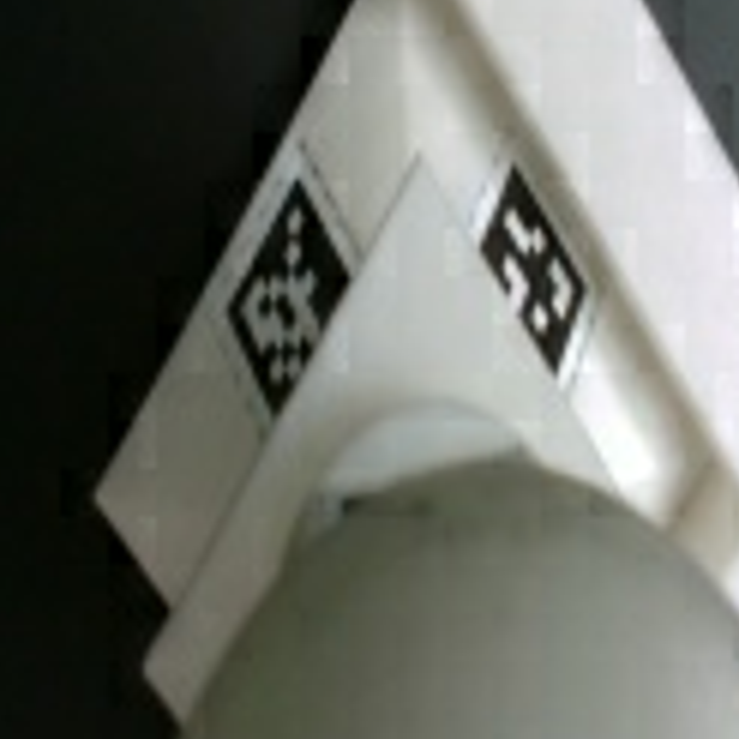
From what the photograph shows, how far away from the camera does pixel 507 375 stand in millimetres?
130

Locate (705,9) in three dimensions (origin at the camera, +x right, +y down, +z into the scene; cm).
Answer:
(6.7, -4.1, 18.6)

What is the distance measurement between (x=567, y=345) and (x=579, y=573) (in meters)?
0.114

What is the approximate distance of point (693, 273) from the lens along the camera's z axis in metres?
0.163

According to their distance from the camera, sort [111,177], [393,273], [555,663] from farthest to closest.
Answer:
1. [111,177]
2. [393,273]
3. [555,663]

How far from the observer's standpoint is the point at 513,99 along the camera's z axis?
0.533ft

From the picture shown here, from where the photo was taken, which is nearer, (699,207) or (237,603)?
(237,603)

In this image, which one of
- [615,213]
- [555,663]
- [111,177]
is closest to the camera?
[555,663]

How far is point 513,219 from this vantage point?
17.5 cm

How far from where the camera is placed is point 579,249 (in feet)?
0.583

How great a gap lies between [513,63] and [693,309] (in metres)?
0.041

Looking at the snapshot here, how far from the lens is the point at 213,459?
18.2 cm

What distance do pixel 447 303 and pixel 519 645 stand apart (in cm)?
6.9

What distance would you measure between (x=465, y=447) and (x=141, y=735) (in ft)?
0.344

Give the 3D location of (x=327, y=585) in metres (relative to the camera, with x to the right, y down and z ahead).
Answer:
(-0.003, 0.009, 0.069)

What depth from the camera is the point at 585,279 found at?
0.584 ft

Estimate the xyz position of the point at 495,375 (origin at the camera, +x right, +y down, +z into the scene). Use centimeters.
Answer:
(1.7, 0.0, 13.0)

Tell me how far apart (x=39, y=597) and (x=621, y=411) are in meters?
0.118

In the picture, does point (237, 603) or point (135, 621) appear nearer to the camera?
point (237, 603)

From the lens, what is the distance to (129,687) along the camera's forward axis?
20.0cm

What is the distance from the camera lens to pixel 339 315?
12.9 centimetres

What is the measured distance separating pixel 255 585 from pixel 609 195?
72 mm

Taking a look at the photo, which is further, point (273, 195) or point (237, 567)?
point (273, 195)
